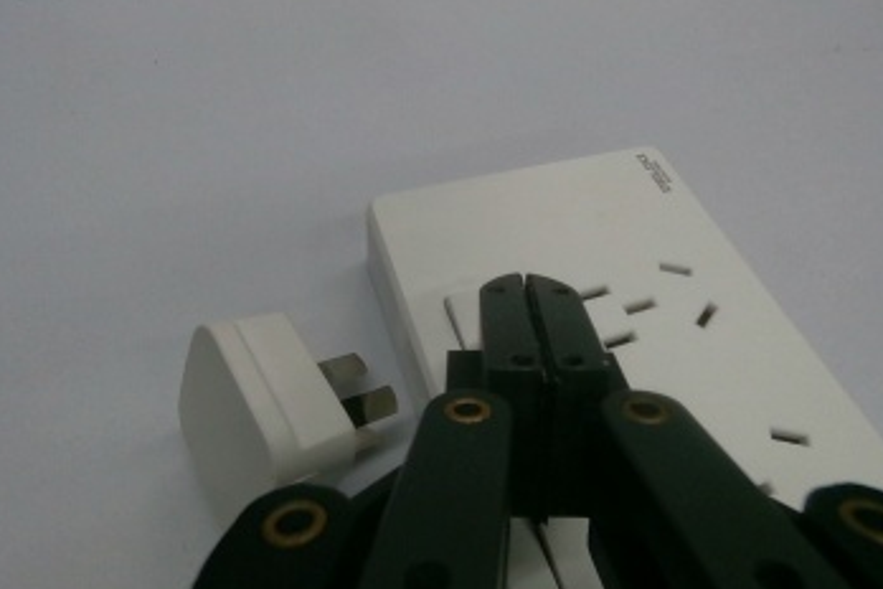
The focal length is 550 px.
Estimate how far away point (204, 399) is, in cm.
10.4
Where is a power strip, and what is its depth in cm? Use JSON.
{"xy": [595, 222], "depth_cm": 13.8}
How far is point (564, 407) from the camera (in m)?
0.076
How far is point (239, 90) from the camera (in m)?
0.190
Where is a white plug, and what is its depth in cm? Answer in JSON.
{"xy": [267, 420], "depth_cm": 9.0}
